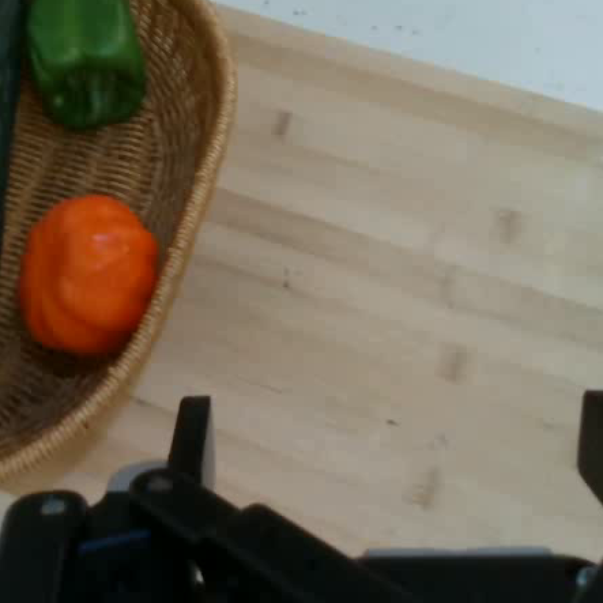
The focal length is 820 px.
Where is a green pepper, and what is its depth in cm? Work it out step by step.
Location: (83, 44)
Edges: (27, 62), (136, 35)
Apparent size = sqrt((136 - 27)**2 + (62 - 35)**2) = 112 px
Physical size ~ 6.3 cm
Distance from the camera = focal length * physical size / apparent size = 820 * 6.3 / 112 = 46.1 cm
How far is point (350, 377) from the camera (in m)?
0.466
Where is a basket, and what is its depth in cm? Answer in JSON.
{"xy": [211, 125], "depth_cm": 46.0}
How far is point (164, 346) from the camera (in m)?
0.474
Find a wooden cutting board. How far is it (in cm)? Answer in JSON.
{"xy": [414, 290], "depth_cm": 48.7}
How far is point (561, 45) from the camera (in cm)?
57.9
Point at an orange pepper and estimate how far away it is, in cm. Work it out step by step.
Location: (86, 272)
Edges: (70, 353), (107, 197)
Apparent size = sqrt((107 - 70)**2 + (353 - 197)**2) = 160 px
Physical size ~ 8.2 cm
Distance from the camera = focal length * physical size / apparent size = 820 * 8.2 / 160 = 42.0 cm
